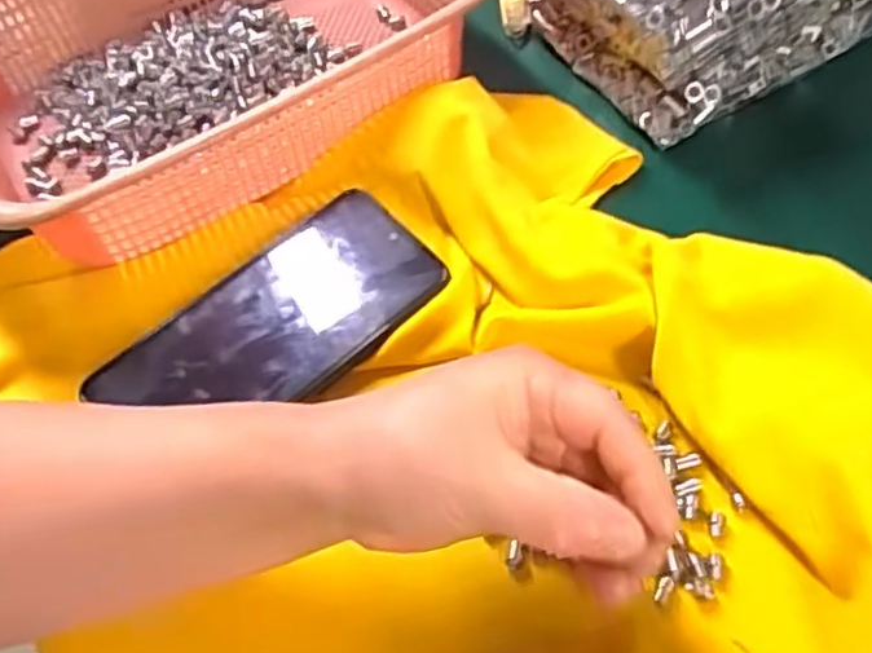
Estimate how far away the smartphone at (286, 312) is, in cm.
39.2
